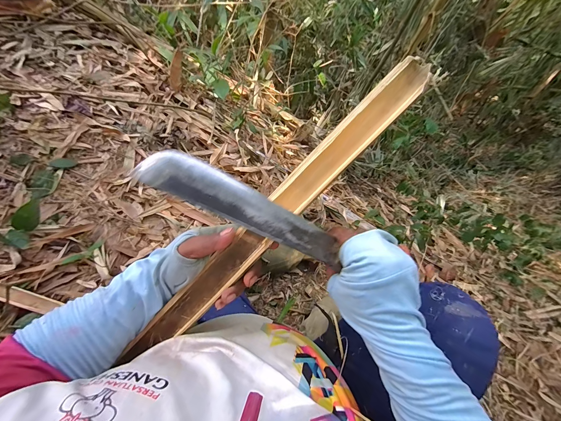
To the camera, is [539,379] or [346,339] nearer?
[346,339]

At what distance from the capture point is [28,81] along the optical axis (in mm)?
1063

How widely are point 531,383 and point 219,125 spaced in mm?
1795

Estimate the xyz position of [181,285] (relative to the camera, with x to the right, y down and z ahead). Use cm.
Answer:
(-12.1, 9.1, 32.0)

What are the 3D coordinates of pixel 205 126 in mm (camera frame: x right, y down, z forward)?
(-337, -380, 1189)

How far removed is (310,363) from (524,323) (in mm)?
1572

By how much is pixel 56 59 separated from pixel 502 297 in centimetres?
250.0

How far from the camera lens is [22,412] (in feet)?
0.605

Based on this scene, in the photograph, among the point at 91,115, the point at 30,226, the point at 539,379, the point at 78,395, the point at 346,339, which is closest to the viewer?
the point at 78,395

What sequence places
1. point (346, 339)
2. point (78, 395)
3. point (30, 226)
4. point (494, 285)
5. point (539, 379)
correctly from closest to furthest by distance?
point (78, 395) < point (346, 339) < point (30, 226) < point (539, 379) < point (494, 285)

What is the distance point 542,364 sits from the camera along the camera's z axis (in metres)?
1.231

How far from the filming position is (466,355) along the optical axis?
1.129ft

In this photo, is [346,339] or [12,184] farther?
[12,184]

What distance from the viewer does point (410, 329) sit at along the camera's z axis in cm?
28.3

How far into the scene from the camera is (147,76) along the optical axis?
1.301m

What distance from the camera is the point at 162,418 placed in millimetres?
197

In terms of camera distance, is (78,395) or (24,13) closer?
(78,395)

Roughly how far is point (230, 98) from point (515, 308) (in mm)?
1991

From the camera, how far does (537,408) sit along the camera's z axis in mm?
1049

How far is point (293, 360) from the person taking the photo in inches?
12.74

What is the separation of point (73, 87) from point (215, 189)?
1.278m

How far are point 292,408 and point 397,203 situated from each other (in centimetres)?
207.9

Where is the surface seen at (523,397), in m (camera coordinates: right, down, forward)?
(0.972, 0.746, 1.052)
